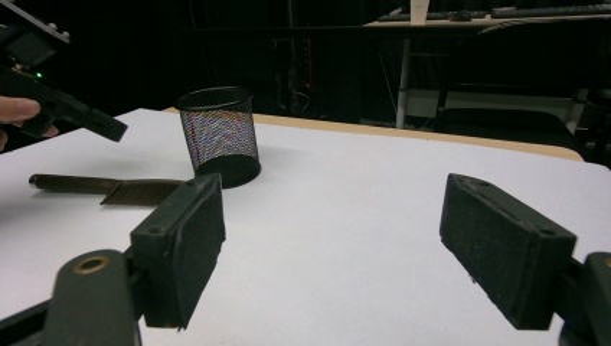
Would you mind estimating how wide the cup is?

roughly 7.4 cm

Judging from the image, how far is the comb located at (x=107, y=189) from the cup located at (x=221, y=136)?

roughly 15.4 cm

